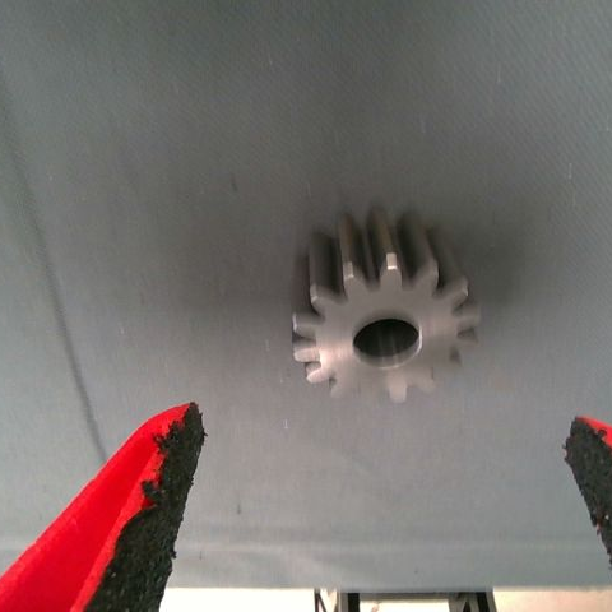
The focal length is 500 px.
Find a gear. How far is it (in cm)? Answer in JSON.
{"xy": [385, 307], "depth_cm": 10.0}
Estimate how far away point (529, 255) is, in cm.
12.6
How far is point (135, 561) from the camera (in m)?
0.07
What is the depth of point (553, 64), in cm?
9.6
